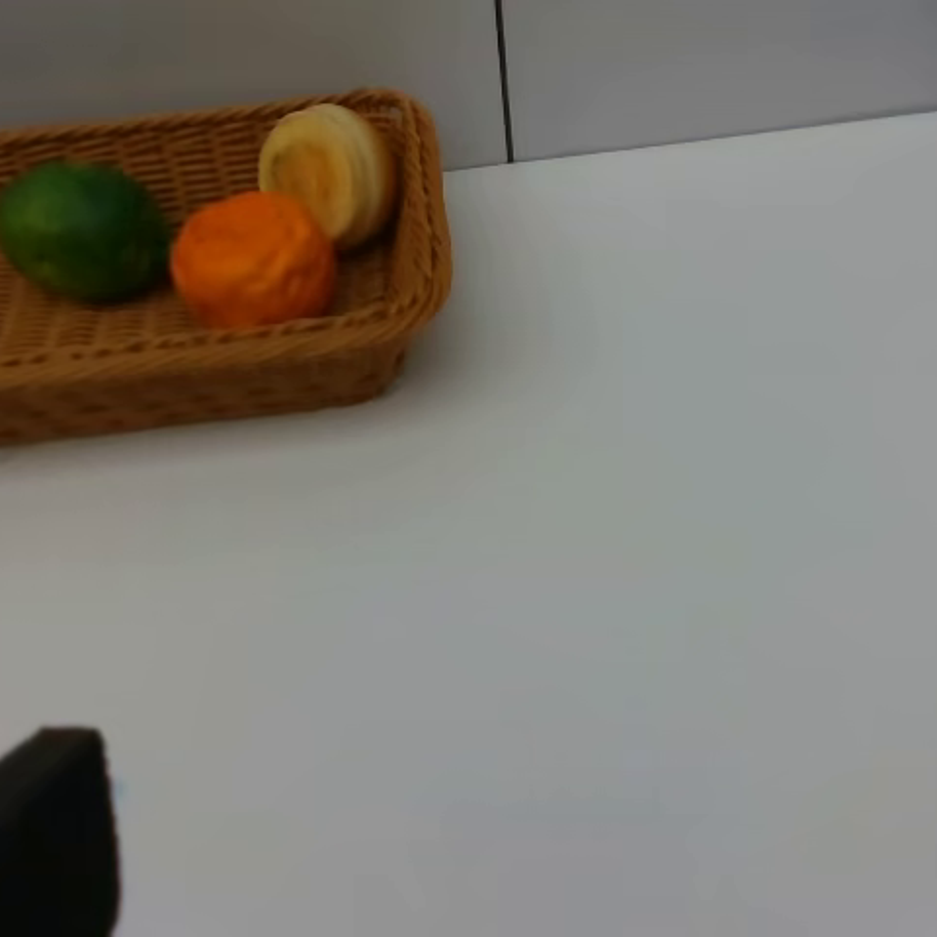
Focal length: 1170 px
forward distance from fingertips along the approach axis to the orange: 42.9 cm.
